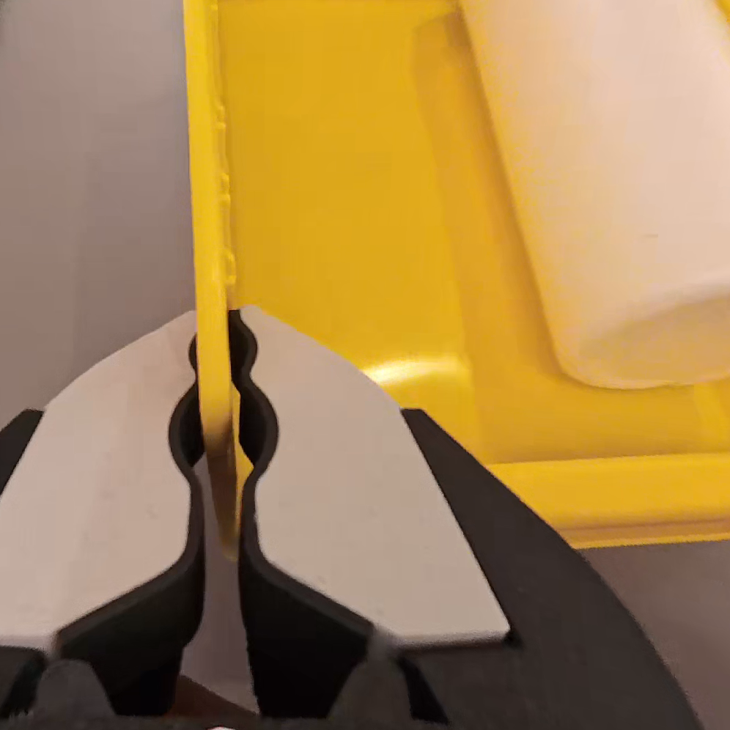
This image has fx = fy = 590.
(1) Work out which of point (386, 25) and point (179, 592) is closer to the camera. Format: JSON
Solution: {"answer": "point (179, 592)"}
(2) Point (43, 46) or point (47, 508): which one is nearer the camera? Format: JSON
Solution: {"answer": "point (47, 508)"}
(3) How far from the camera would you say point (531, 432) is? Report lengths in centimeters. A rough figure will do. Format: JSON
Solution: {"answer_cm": 22}
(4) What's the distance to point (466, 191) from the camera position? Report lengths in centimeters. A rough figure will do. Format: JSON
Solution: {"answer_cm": 25}
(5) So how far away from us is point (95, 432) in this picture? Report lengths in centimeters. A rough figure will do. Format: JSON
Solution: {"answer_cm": 8}
